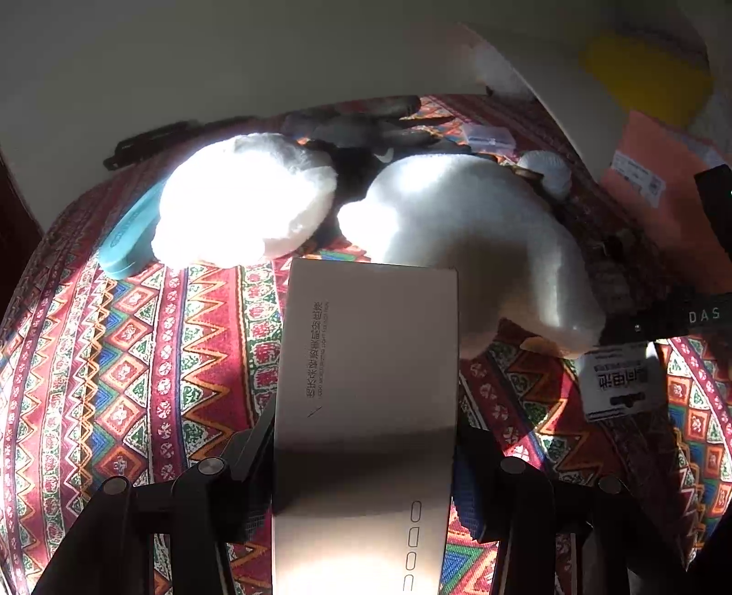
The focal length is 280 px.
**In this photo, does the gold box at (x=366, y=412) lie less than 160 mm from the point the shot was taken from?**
yep

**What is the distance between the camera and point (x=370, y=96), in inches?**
18.5 in

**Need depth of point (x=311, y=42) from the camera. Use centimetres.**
36.3 cm

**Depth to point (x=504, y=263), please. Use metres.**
0.149 m

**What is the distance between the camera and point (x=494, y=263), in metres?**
0.149 m

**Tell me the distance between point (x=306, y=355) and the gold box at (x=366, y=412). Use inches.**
1.0 in

